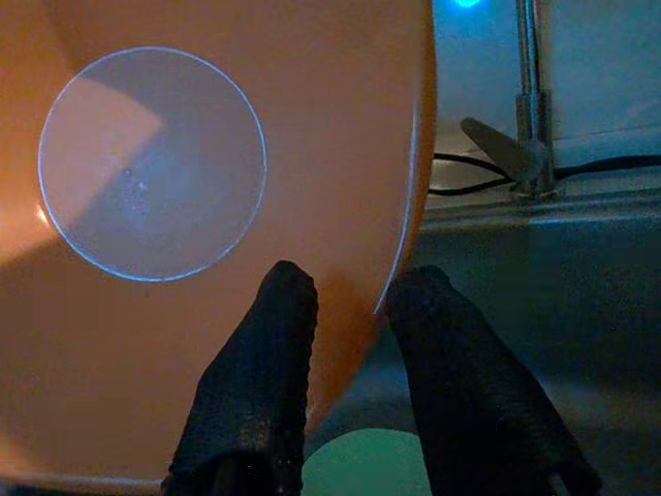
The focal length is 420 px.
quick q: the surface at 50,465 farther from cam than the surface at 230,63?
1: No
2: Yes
1
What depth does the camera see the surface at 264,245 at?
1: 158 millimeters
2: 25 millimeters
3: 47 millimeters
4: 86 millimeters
1
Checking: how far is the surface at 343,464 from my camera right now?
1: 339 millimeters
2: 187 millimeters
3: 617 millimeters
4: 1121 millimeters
1
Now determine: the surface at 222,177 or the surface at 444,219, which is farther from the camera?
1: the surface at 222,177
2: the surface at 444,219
2
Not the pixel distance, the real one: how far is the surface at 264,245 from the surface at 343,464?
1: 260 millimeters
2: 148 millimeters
1
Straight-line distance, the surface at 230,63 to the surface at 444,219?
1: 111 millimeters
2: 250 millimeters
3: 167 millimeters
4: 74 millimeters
2
